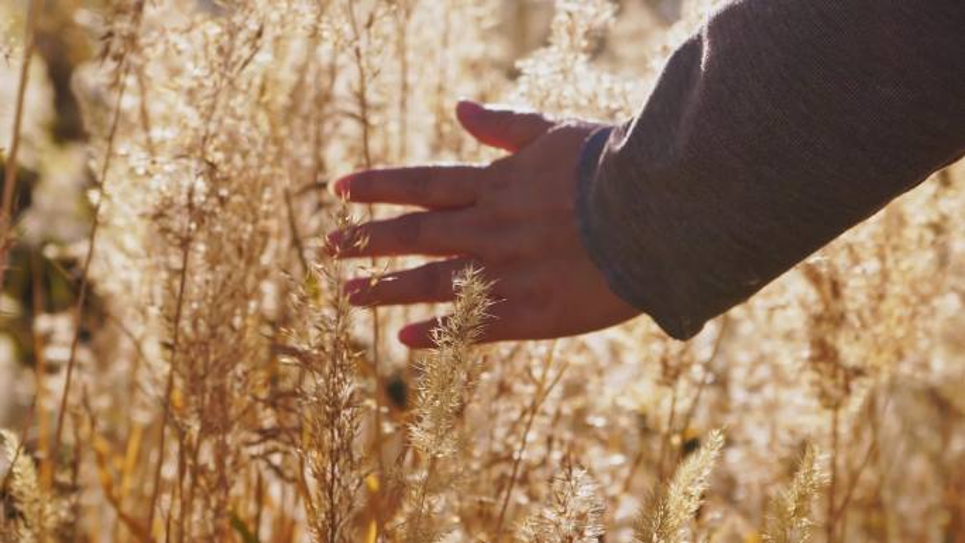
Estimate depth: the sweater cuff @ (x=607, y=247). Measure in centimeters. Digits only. 74.5
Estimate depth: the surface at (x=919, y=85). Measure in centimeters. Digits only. 65.5
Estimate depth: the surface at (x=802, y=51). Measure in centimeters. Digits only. 67.1
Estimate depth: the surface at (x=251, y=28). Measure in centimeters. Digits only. 82.2
